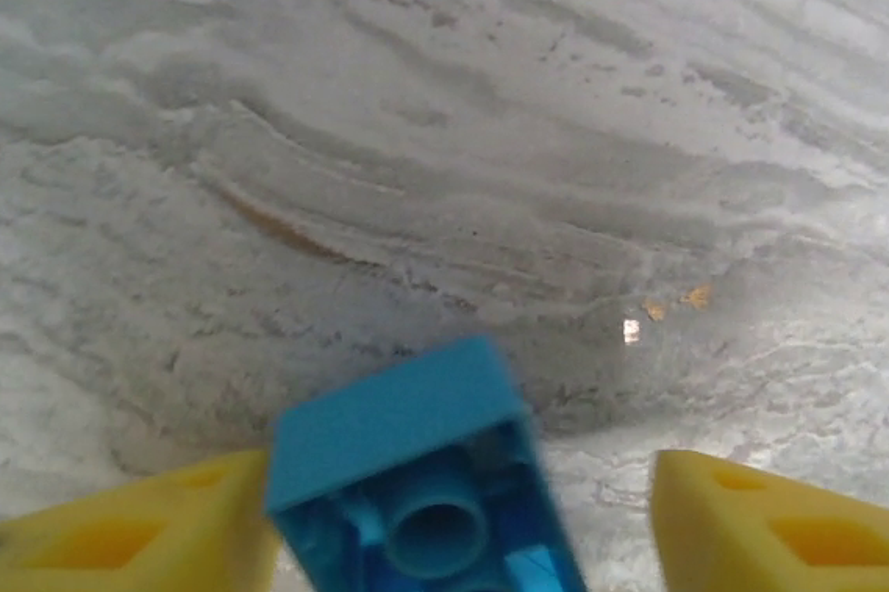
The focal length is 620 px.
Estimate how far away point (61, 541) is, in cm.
6.6
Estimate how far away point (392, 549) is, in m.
0.071
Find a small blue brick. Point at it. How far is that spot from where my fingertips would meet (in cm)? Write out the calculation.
Where the fingertips would meet: pixel (464, 483), depth ≈ 9.3 cm
Small blue brick: pixel (411, 508), depth ≈ 7.0 cm
Ahead = object depth − fingertip depth = 7.0 − 9.3 = -2.3 cm
Right of the fingertips ≈ -0.6 cm
Down from the fingertips ≈ -0.6 cm
Distance = √(ahead² + right² + down²) = √((-2.3)² + (-0.6)² + (-0.6)²) = 2.5 cm
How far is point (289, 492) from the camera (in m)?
0.070
